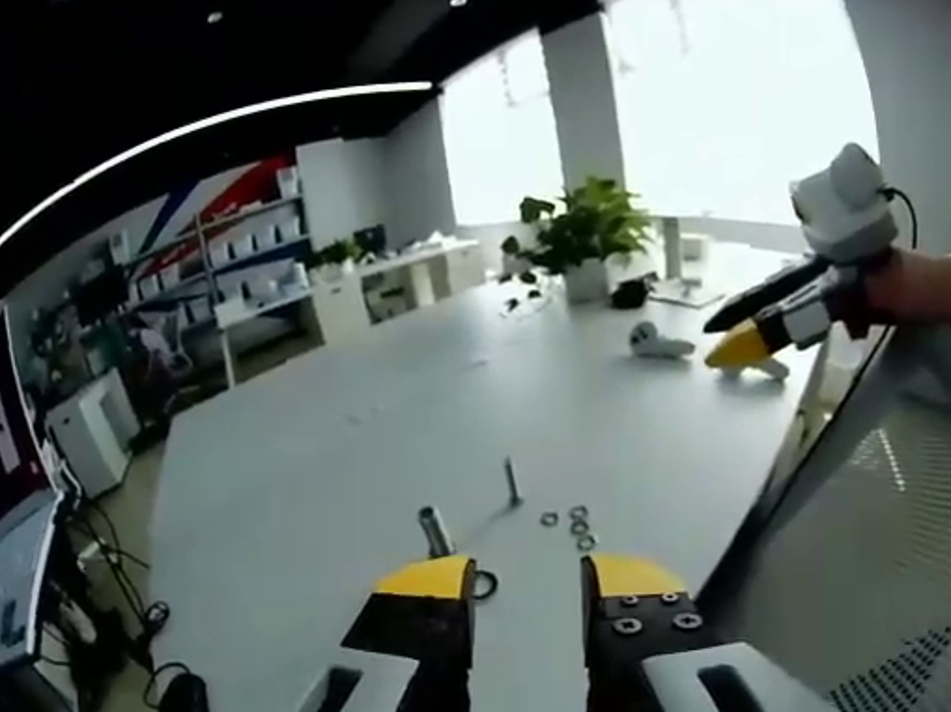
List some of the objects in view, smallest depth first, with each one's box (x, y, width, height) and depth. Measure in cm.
- metal cylinder: [419, 506, 37, 53]; 34.1 cm
- green potted plant: [503, 178, 147, 125]; 96.0 cm
- white desk: [215, 239, 267, 150]; 283.9 cm
- green potted plant: [308, 237, 54, 45]; 311.6 cm
- black computer monitor: [353, 224, 34, 30]; 364.7 cm

